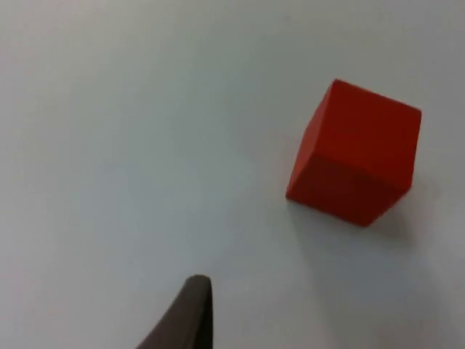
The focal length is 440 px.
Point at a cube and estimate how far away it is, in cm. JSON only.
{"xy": [356, 153], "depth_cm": 19.8}
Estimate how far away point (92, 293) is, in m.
0.205
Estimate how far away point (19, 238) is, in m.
0.210
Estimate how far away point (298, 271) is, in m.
0.226
